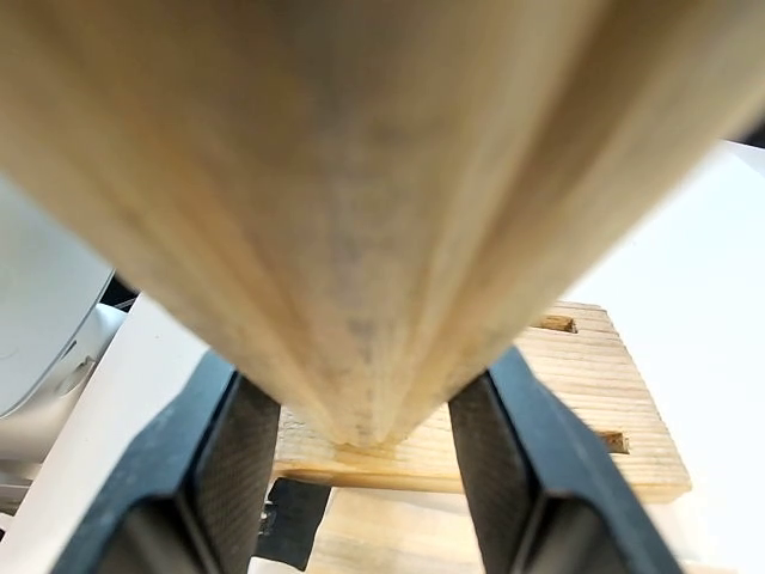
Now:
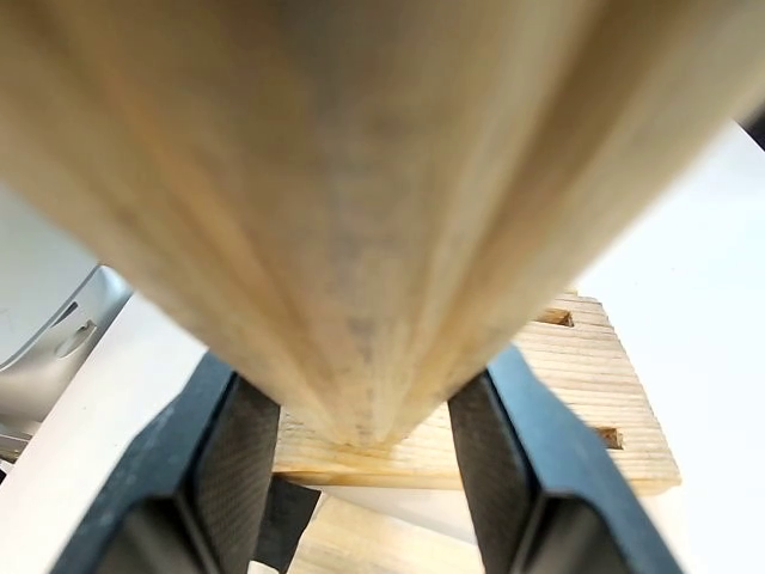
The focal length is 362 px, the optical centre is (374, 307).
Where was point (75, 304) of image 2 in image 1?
[75, 342]
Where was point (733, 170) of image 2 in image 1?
hidden
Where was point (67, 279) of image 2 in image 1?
[66, 317]
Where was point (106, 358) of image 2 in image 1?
[108, 390]
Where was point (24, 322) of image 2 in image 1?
[29, 362]
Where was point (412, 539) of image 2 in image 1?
[421, 521]
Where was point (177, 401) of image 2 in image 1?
on the gripper
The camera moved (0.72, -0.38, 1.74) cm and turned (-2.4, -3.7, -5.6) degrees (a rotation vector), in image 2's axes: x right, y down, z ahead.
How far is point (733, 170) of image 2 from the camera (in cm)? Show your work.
Match in image 1: hidden, so can't triangulate
Estimated depth: about 40.5 cm
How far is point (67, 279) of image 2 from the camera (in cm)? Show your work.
Match in image 1: (66, 317)
Lens distortion: small
Corrected for the turn = (66, 317) rotated by (2.4, 3.7, 5.6) degrees = (105, 274)
Parallax in x = 105 - 67 = 38 px
Pixels from centre = 105 - 374 = -269 px
Depth = (focal length * move right - pixels from centre * move ahead) / parallax = (362 * 0.72 - (-269) * 1.74) / 38 = (260.64 - (-468.06)) / 38 = 728.7 / 38 = 19.2 cm
